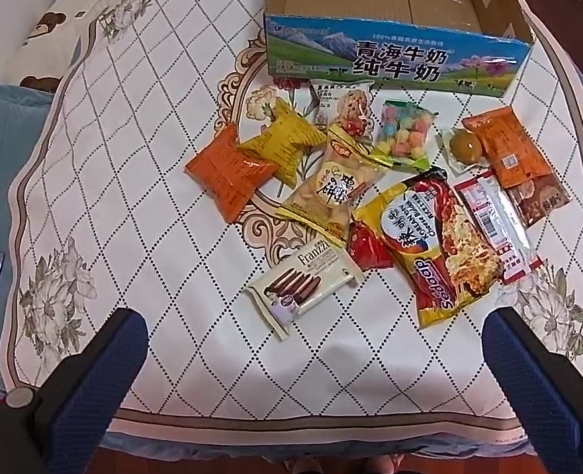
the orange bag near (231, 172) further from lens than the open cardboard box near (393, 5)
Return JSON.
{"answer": false}

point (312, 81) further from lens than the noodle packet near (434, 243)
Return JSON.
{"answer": true}

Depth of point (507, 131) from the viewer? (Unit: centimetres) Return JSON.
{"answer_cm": 46.2}

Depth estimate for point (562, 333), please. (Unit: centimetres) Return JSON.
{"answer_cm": 42.0}

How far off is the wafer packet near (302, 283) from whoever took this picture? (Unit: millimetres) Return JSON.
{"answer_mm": 456}

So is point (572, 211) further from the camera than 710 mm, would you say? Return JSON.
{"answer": false}

